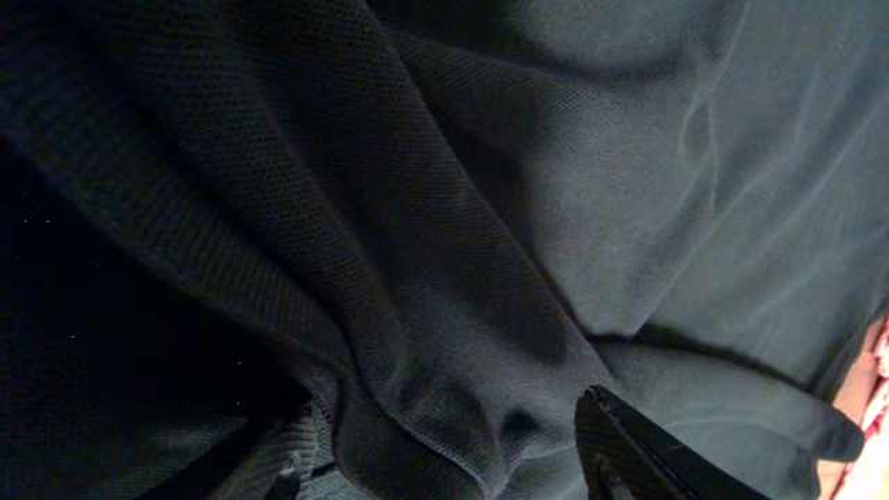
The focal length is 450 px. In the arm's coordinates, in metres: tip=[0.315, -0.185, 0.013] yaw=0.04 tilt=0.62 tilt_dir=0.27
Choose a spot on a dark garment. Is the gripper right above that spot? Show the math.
Dark garment: pixel (467, 202)
Where the gripper would land: (405, 374)
Offset right in the picture ≈ 0.016 m
Offset up in the picture ≈ 0.039 m
Picture right, in the arm's axes = (cos(yaw), sin(yaw)) = (cos(0.04), sin(0.04)) = (0.999, 0.040)
Picture up, in the arm's axes = (-sin(yaw), cos(yaw)) = (-0.040, 0.999)
Move = offset right · picture right + offset up · picture up = 0.016 · (0.999, 0.040) + 0.039 · (-0.040, 0.999) = (0.014, 0.040) m
Target = tip + move = (0.315, -0.185) + (0.014, 0.040) = (0.329, -0.145) m
Distance to move = √(0.014² + 0.040²) = 0.042 m
Lined up (within 0.02 m)? 0.042 ≥ 0.02, so no
